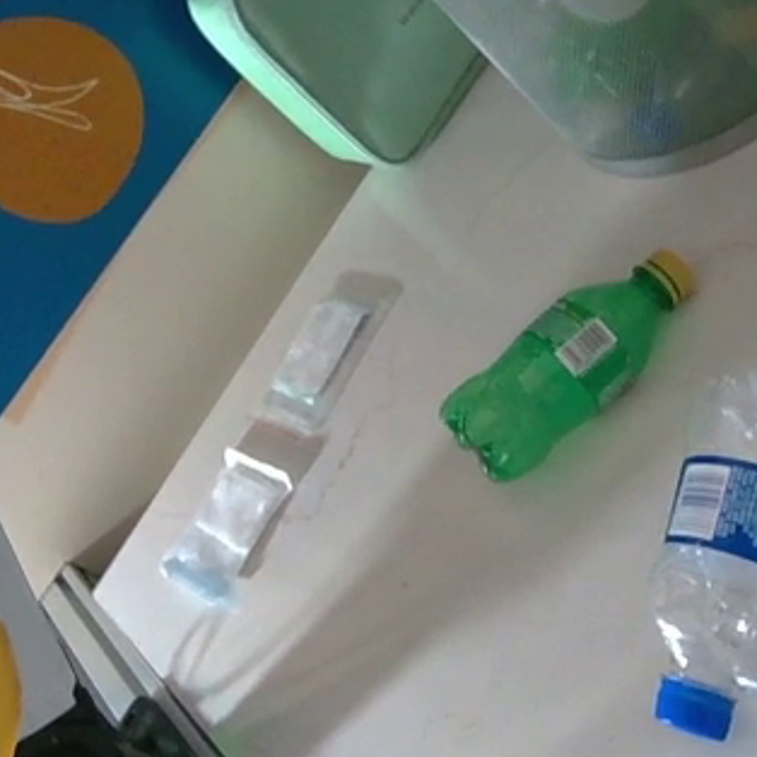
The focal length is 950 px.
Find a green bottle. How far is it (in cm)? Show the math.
Location: (587, 348)
Edge pixels: (472, 450), (686, 263)
Apparent size = sqrt((686 - 472)**2 + (450 - 263)**2) = 284 px
Physical size ~ 16.1 cm
Depth = focal length * physical size / apparent size = 950 * 16.1 / 284 = 53.9 cm
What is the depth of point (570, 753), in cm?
44.1
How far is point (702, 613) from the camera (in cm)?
39.1
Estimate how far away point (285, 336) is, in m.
0.81
